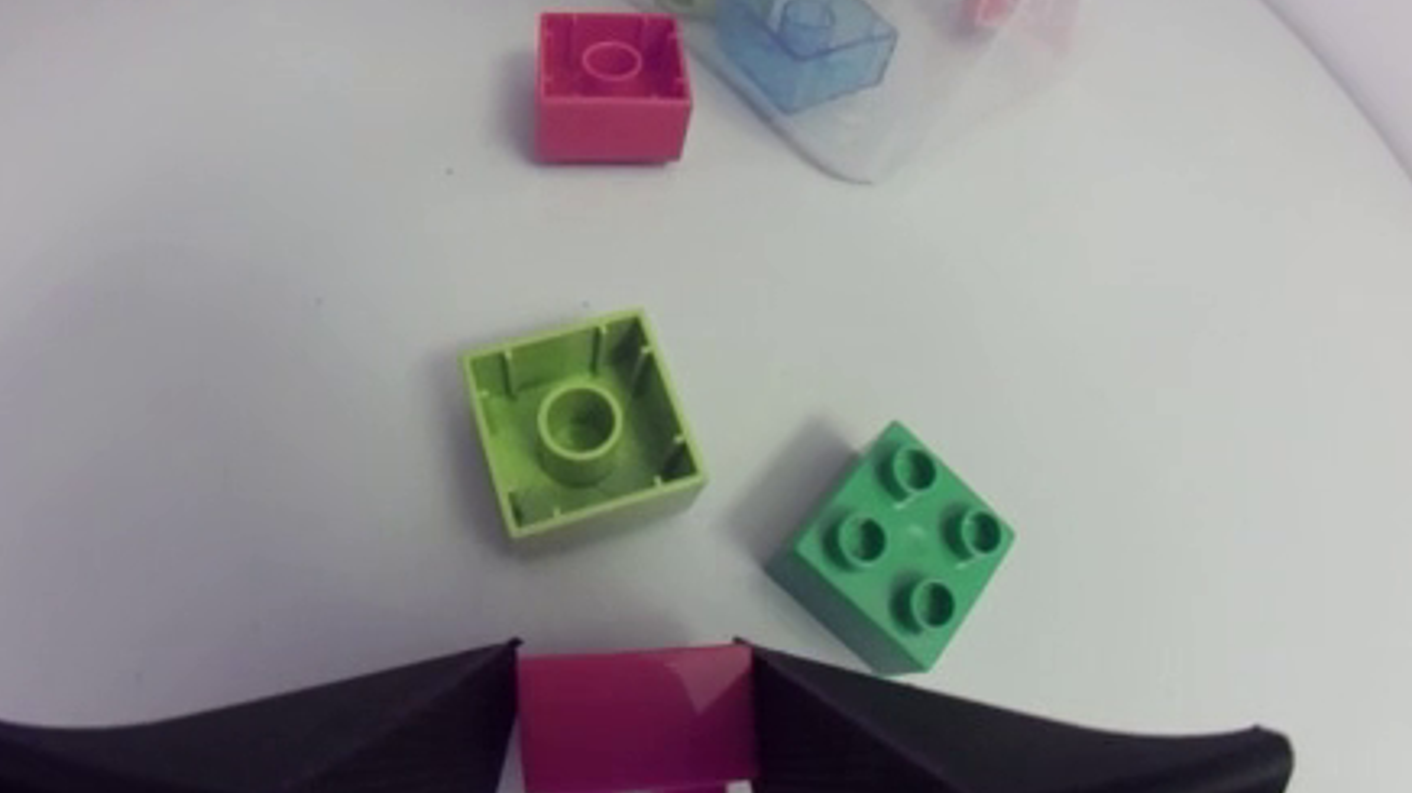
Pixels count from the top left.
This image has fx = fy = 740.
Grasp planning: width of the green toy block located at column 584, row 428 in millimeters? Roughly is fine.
33
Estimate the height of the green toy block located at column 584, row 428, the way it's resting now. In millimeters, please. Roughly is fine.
24
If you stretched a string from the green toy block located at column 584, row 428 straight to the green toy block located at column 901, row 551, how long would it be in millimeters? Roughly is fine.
57
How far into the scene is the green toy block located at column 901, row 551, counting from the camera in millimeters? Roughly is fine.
117
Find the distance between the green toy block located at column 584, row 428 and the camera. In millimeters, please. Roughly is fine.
123
